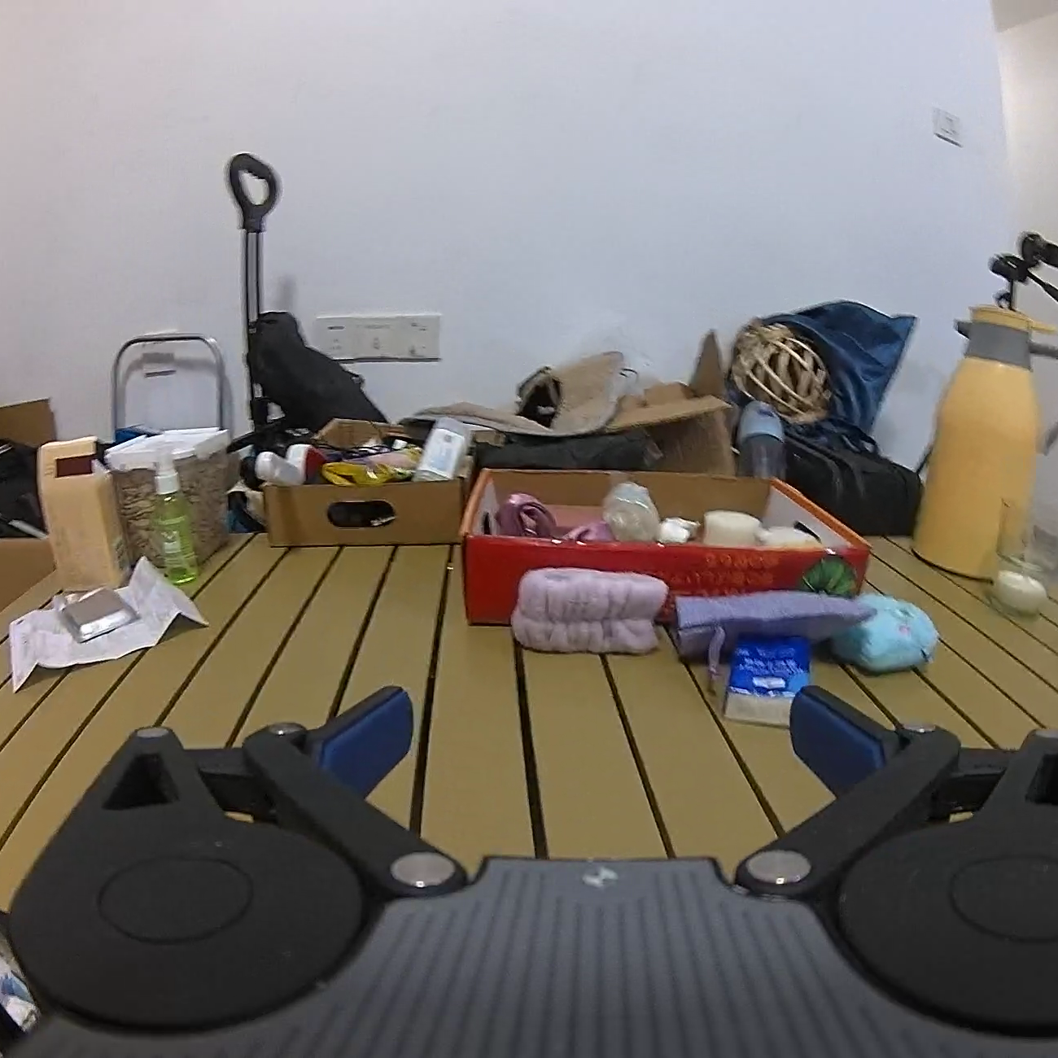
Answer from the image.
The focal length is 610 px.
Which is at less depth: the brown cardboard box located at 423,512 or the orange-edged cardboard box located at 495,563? Depth-wise, of the brown cardboard box located at 423,512 and the orange-edged cardboard box located at 495,563, the nearer is the orange-edged cardboard box.
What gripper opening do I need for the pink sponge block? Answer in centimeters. Measured across, the pink sponge block comes to 5.8 centimeters.
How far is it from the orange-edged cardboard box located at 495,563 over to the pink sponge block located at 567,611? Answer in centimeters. As the crow flies, the orange-edged cardboard box located at 495,563 to the pink sponge block located at 567,611 is 7.1 centimeters.
